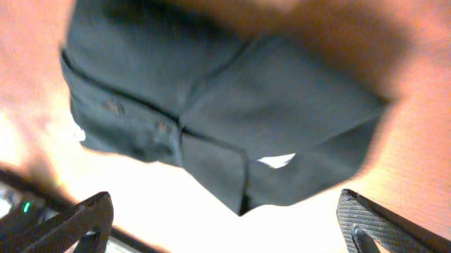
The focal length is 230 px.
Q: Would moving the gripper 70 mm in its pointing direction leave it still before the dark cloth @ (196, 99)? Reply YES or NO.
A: YES
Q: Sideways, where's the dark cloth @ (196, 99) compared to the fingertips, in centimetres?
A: left by 2.4 cm
